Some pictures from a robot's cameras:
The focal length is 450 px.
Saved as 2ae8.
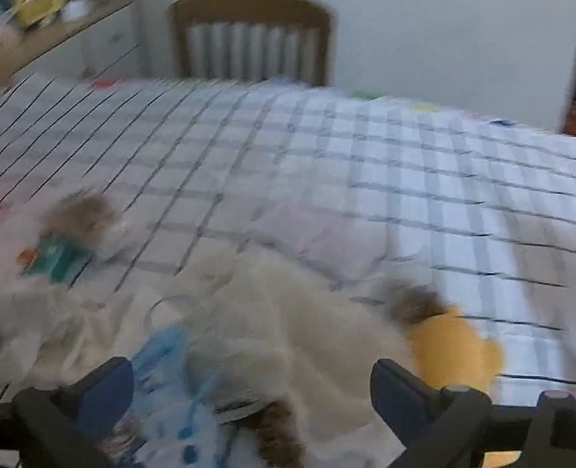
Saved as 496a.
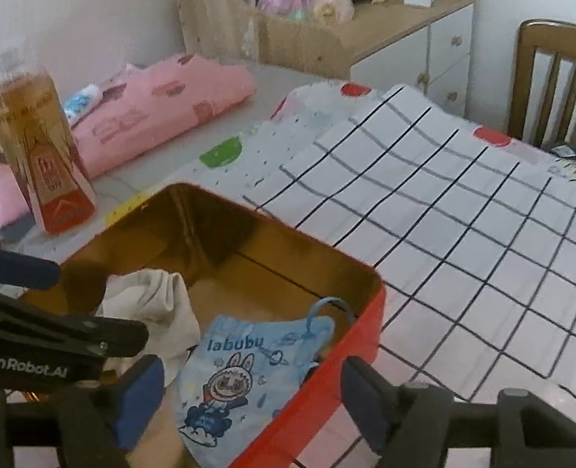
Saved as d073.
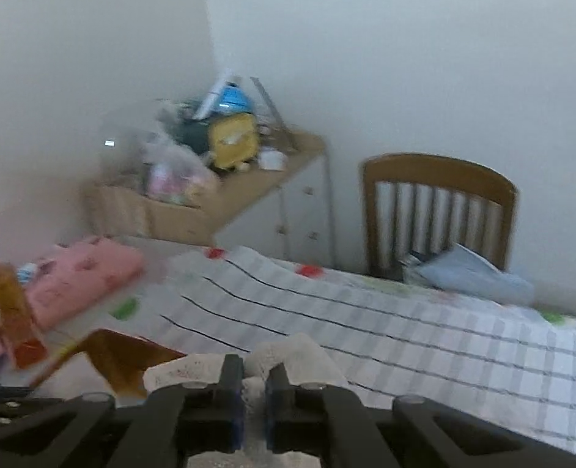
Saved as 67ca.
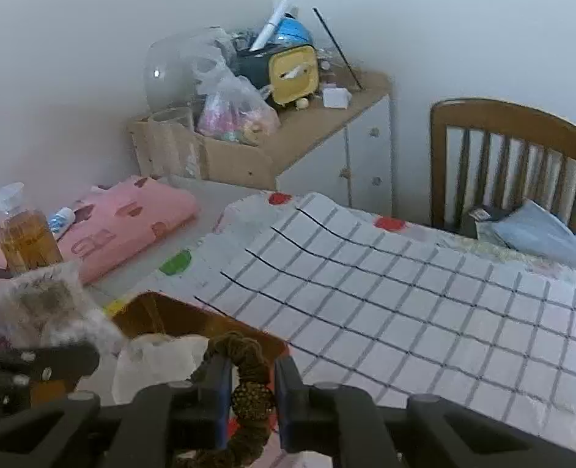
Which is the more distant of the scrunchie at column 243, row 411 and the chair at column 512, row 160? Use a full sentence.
Seen from the camera, of the scrunchie at column 243, row 411 and the chair at column 512, row 160 the further one is the chair.
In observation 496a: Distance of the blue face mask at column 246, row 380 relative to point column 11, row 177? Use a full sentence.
Taking depth into account, point column 11, row 177 and the blue face mask at column 246, row 380 are 15.0 inches apart.
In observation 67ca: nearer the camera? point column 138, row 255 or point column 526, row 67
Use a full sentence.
Point column 138, row 255 and point column 526, row 67 differ in depth, and the closer of them is point column 138, row 255.
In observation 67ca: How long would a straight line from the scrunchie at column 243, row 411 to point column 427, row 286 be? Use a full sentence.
The distance separating the scrunchie at column 243, row 411 and point column 427, row 286 is roughly 16.8 inches.
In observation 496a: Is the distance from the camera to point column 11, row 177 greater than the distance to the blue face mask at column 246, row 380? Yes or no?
yes
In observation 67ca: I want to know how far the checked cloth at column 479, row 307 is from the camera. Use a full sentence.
The range from the camera to the checked cloth at column 479, row 307 is 18.6 inches.
